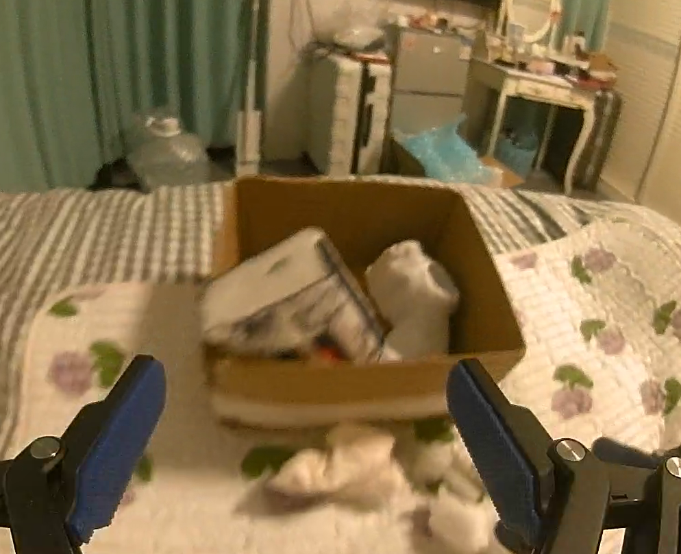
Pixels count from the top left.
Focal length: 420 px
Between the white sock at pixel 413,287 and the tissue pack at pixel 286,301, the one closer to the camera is the tissue pack.
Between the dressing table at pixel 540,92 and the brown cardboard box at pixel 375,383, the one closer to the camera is the brown cardboard box.
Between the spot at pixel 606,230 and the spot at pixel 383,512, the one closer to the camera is the spot at pixel 383,512.
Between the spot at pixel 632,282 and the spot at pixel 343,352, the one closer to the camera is the spot at pixel 343,352.
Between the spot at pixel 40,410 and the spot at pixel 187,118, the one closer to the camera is the spot at pixel 40,410.
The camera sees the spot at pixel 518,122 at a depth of 229 centimeters.
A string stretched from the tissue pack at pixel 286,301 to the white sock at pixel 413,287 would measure 16 centimeters.
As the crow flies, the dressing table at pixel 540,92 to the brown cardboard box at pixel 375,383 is 218 centimeters.
